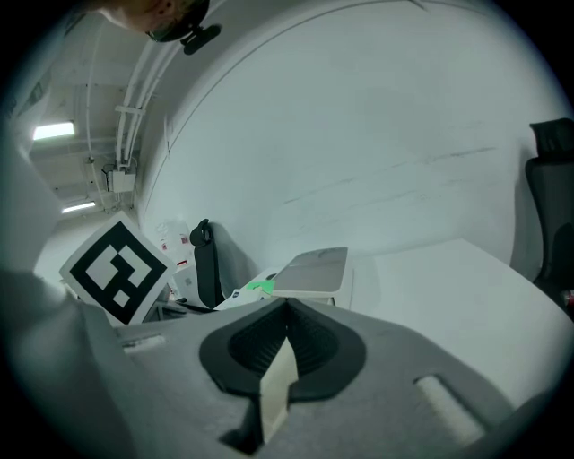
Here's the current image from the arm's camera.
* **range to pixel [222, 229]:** 87.8 centimetres
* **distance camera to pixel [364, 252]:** 50.9 centimetres
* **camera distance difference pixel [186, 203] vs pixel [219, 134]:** 34.6 centimetres
